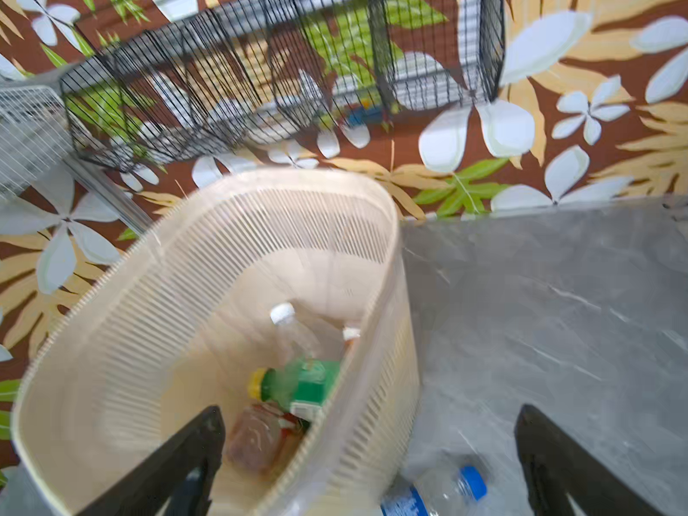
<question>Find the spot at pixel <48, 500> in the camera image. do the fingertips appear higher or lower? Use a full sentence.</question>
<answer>In the camera image, the fingertips appear higher than the spot at pixel <48, 500>.</answer>
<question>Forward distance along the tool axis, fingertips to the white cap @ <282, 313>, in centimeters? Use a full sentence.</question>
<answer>Along the tool axis, the white cap @ <282, 313> sits beyond the tool tip by 26.5 centimeters.</answer>
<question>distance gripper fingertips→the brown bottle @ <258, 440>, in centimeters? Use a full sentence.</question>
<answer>The distance from the fingertips to the brown bottle @ <258, 440> is 29.0 centimeters.</answer>
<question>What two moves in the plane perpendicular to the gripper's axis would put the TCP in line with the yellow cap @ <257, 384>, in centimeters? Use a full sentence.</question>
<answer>Aligning the claw with the yellow cap @ <257, 384> in the end effector's frame takes 12.7 centimeters to the left and 19.5 centimeters down.</answer>
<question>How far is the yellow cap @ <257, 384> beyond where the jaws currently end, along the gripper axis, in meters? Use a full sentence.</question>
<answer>Depth-wise, along the approach, the yellow cap @ <257, 384> lies in front of the fingers by 0.184 meters.</answer>
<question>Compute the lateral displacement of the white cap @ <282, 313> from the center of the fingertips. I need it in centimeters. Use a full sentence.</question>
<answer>For the fingers to line up with the white cap @ <282, 313>, the hand should shift 11.3 centimeters to the left.</answer>
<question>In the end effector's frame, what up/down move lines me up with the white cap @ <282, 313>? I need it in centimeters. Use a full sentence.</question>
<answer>The up/down move of the end effector in its own frame that lines it up with the white cap @ <282, 313> is 16.0 centimeters down.</answer>
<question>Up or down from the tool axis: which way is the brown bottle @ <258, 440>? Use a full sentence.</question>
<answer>In the tool frame, pointing straight at the brown bottle @ <258, 440> requires the gripper to move down.</answer>
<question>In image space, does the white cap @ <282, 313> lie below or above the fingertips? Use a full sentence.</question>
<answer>In the image, the white cap @ <282, 313> is above the fingertips.</answer>
